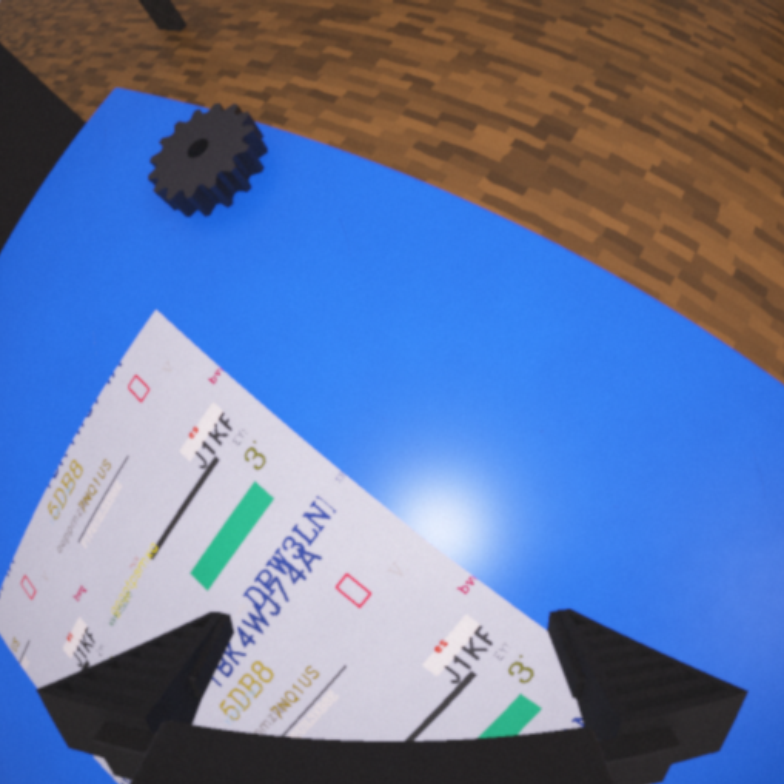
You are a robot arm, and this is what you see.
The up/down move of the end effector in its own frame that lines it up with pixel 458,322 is 6.8 centimetres up.
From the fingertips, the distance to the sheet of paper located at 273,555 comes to 8.4 centimetres.
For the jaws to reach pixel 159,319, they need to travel 10.9 centimetres left, 7.2 centimetres up and 11.2 centimetres forward.
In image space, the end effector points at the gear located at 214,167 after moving up.
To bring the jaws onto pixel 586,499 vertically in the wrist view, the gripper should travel 0.8 centimetres up.
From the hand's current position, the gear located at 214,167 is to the left.
